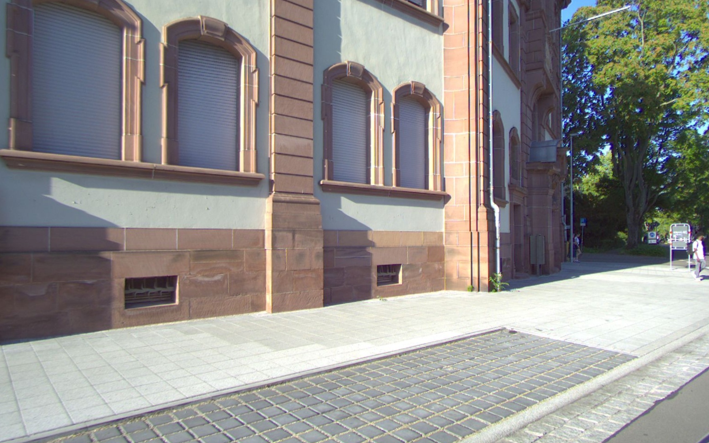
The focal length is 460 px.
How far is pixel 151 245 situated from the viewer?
709cm

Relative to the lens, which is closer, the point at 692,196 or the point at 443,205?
the point at 443,205

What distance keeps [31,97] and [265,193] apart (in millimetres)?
3842

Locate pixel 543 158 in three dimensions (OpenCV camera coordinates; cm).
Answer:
(697, -225, 1737)

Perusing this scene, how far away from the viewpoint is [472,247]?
1171 centimetres

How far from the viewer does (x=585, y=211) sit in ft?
143

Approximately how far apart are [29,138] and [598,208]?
49458 mm

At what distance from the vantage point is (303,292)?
8.67 metres

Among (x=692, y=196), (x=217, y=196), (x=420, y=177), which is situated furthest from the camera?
(x=692, y=196)

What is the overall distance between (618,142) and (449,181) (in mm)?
38832

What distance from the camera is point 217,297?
7.73 meters

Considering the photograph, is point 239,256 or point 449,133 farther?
point 449,133

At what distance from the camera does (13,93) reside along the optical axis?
5.96 meters

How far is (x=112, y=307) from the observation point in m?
6.66

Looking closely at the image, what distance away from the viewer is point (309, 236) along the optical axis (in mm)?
8796

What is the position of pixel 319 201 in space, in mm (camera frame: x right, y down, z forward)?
(-696, -383, 9032)

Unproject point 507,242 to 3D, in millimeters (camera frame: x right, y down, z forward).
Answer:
(4746, 636, 14478)

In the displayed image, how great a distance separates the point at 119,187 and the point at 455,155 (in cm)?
808

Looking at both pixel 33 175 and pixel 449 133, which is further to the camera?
pixel 449 133

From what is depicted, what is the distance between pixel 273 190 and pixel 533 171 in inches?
485

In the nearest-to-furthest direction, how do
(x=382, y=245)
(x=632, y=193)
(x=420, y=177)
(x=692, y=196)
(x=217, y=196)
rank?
(x=217, y=196), (x=382, y=245), (x=420, y=177), (x=632, y=193), (x=692, y=196)

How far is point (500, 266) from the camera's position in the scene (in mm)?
13374

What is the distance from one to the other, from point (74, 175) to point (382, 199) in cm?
619
